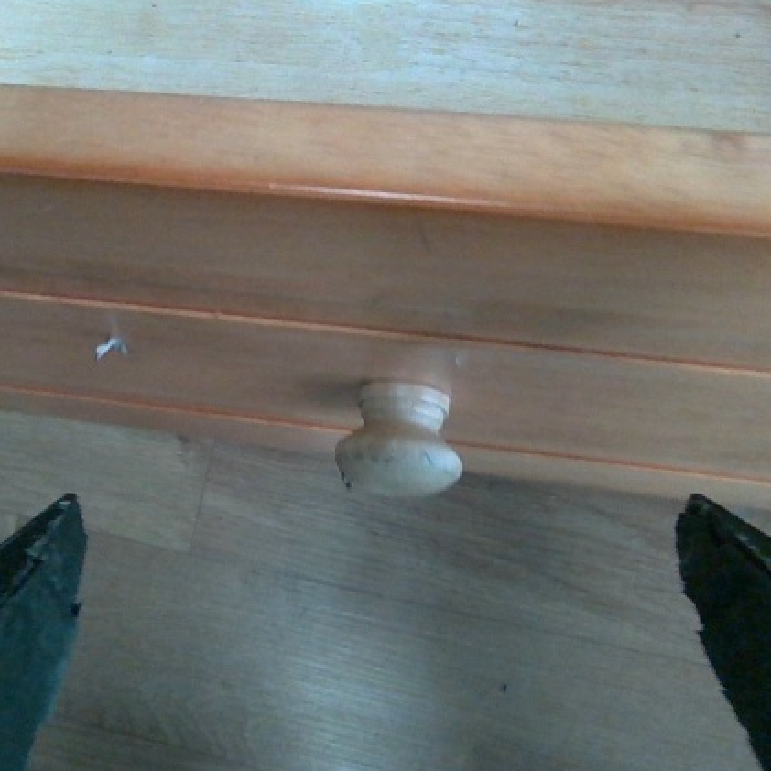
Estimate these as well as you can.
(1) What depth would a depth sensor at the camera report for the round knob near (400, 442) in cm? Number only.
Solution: 13.5
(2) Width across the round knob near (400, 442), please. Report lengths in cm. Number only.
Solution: 1.9
